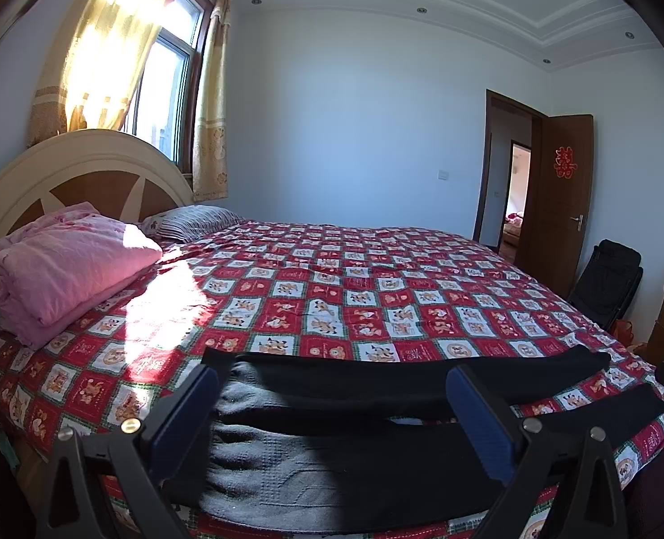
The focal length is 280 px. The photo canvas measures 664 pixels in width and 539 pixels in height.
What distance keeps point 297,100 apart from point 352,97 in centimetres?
48.5

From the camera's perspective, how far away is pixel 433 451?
0.266 m

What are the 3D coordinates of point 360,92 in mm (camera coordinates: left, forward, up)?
(-256, 2112, 1616)

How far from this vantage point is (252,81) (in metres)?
2.028

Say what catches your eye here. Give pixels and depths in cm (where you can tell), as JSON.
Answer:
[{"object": "red checked cartoon cover", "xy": [339, 296], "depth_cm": 70.7}, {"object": "striped pillow", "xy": [191, 222], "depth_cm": 118.6}, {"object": "headboard", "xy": [70, 171]}, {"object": "folded pink quilt", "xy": [65, 269]}]

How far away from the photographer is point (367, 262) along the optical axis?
0.995m

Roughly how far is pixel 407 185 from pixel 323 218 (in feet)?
2.785

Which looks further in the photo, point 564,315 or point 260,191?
point 260,191

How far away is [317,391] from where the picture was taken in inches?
14.11

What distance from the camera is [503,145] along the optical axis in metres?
3.612

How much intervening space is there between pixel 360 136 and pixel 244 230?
1.511 meters

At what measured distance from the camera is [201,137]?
161.3cm

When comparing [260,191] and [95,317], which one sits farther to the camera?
[260,191]

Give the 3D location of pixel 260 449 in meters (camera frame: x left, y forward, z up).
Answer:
(0.083, 0.261, -0.208)

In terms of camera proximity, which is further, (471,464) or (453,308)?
(453,308)

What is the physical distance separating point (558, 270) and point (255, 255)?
9.089ft

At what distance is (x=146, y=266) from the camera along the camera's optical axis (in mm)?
719

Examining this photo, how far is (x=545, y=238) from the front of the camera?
7.455 feet
